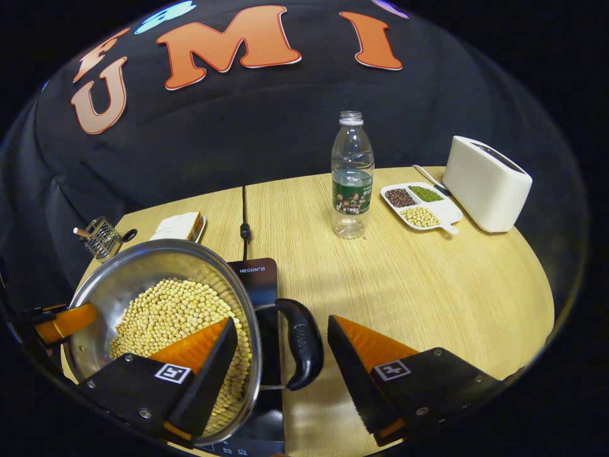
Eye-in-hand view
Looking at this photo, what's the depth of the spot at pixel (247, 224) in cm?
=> In this image, the depth of the spot at pixel (247, 224) is roughly 36.8 cm.
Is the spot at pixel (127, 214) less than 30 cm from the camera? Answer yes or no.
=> No.
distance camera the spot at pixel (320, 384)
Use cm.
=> Along the camera's viewing axis, the spot at pixel (320, 384) is 15.8 cm out.
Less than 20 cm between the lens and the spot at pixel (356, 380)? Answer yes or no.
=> Yes.
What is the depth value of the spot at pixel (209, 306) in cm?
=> The estimated depth of the spot at pixel (209, 306) from the camera is 16.7 cm.
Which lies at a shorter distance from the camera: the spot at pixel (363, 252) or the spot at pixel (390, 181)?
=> Of the spot at pixel (363, 252) and the spot at pixel (390, 181), the camera is closer to the spot at pixel (363, 252).
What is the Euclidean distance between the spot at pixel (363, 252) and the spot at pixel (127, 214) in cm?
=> Between the spot at pixel (363, 252) and the spot at pixel (127, 214), the distance is 71.9 cm.
